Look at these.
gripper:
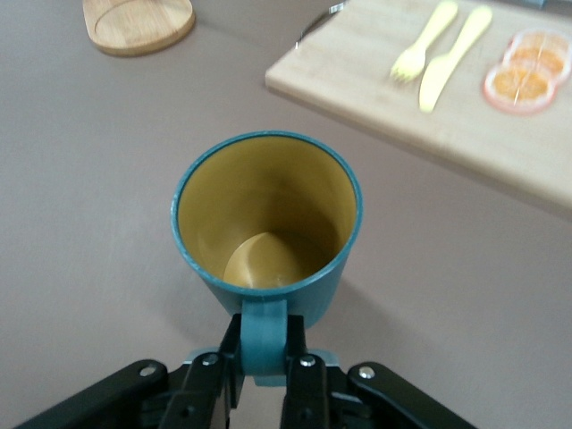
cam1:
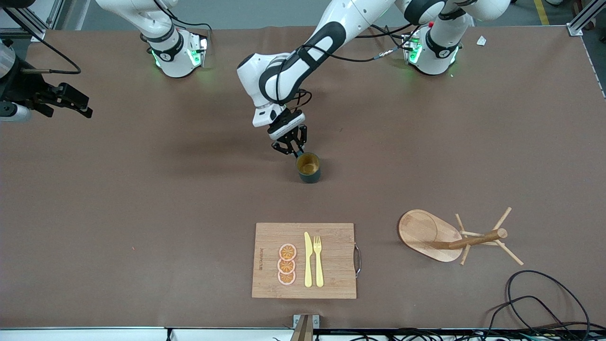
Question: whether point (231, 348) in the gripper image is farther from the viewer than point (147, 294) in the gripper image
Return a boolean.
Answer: False

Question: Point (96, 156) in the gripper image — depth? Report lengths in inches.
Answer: 13.1 inches

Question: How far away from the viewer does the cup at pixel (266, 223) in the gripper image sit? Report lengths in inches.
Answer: 8.8 inches

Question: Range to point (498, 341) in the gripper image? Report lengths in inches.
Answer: 8.6 inches

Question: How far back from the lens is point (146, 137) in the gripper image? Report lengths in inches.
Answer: 13.5 inches

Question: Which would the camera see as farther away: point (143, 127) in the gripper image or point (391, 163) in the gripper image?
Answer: Point (143, 127) in the gripper image

